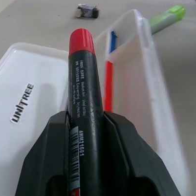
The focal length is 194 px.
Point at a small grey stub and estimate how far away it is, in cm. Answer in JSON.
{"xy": [88, 10], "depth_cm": 34.4}
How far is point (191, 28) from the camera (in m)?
0.316
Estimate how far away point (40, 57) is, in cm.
23.1
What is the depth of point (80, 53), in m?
0.125
